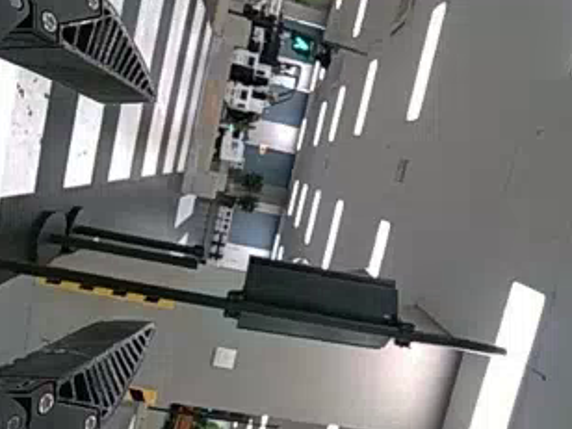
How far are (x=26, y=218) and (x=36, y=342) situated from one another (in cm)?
74.8

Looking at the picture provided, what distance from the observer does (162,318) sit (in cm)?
231.9

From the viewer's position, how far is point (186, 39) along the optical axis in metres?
4.375

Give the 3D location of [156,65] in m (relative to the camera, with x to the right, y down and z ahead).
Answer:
(-1.127, -1.304, 3.541)

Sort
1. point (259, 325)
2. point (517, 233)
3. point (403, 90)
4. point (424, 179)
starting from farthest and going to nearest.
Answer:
point (403, 90) > point (424, 179) > point (517, 233) > point (259, 325)

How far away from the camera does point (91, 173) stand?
269.4cm

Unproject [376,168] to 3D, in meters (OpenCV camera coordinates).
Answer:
(1.128, -0.580, 4.978)

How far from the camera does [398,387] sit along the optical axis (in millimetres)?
2475

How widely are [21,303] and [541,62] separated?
3.220 meters

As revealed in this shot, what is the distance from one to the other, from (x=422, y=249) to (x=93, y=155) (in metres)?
2.597

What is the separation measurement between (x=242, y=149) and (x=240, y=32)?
1.941 meters

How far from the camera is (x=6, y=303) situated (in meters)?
1.979

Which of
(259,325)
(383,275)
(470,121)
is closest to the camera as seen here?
(259,325)

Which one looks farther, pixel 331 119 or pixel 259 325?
pixel 331 119

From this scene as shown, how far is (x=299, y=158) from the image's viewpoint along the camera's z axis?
25.865 feet

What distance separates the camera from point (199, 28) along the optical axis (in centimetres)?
484.9

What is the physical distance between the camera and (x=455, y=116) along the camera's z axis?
10.591 feet

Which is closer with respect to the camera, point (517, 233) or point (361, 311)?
point (361, 311)

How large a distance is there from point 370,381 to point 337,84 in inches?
246.56

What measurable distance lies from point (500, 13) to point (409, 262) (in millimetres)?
2082

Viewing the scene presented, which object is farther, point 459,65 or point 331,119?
point 331,119

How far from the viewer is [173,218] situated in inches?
221.24

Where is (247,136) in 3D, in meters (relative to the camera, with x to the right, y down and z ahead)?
(-0.690, -1.436, 7.418)
